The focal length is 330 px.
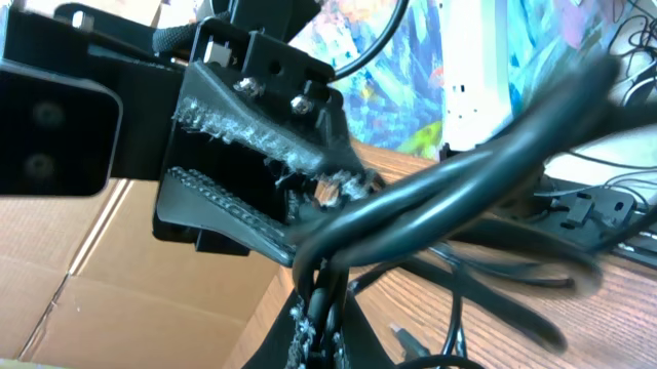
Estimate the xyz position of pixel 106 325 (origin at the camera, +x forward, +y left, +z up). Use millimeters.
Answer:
(766, 518, -326)

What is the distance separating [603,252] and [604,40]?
146.3 cm

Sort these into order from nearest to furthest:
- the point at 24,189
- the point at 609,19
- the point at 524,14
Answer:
1. the point at 24,189
2. the point at 524,14
3. the point at 609,19

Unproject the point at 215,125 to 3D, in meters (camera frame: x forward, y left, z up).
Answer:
(0.112, 0.038, 0.020)

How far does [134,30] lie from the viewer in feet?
0.599

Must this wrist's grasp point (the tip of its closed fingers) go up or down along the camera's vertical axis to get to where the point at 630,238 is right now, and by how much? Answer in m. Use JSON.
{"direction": "down", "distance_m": 0.022}

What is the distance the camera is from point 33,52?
4.02 inches

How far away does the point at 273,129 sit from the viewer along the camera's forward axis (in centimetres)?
9.6

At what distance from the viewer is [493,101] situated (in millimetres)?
332

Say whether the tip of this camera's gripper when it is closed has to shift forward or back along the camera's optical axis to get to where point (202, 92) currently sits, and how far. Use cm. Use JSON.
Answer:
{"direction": "forward", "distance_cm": 2.0}

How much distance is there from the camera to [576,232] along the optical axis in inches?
14.77

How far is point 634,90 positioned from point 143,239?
1692 mm

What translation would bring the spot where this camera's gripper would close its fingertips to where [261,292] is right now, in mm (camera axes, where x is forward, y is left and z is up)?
(817, 186, -261)

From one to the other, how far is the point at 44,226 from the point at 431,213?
85.8cm

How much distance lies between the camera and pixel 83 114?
11.2 cm

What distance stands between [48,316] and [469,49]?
3.073 feet

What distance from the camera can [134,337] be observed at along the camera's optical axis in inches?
31.49

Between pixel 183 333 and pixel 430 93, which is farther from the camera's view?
pixel 430 93

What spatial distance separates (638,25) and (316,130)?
5.957ft

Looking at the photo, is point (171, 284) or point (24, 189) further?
point (171, 284)

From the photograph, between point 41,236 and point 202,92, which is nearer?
point 202,92

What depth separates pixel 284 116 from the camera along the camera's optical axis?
0.136m

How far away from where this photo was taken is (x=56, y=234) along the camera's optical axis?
685mm

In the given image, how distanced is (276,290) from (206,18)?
82.7cm

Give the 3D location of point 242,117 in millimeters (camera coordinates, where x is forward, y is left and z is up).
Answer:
(102, 27, 21)

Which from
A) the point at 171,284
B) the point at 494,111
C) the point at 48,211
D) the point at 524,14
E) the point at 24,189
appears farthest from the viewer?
the point at 524,14

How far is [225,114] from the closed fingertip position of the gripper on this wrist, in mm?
67
